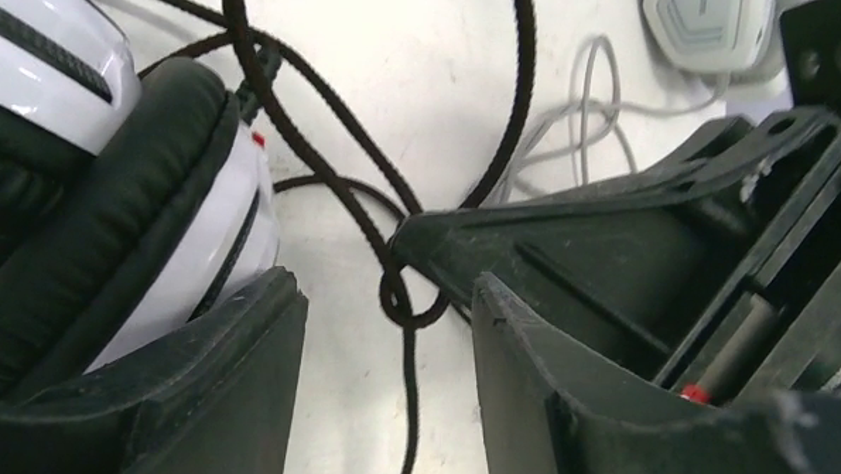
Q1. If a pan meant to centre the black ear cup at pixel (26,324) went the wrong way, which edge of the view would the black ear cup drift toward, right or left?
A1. left

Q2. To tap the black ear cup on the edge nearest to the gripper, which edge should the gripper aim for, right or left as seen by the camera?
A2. right

